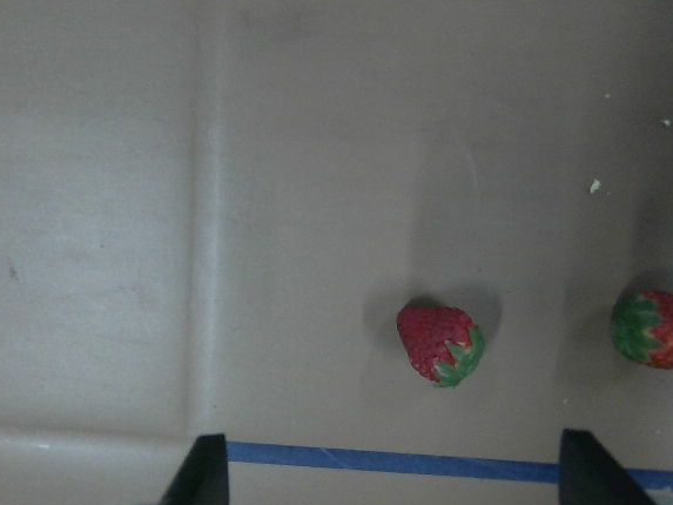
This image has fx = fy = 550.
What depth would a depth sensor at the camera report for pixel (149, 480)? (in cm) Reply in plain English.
25.9 cm from the camera.
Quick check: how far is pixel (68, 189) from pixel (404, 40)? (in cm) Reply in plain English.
About 15.3 cm, straight-line.
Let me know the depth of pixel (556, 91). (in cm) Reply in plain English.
I'd estimate 22.0 cm.
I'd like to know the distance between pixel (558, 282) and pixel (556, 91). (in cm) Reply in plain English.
Somewhere around 8.1 cm.
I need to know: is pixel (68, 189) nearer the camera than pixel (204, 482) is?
no
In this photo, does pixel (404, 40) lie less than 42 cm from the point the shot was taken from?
yes
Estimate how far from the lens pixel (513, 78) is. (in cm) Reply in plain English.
Pixel (513, 78) sits about 22.0 cm away.
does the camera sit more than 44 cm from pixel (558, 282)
no
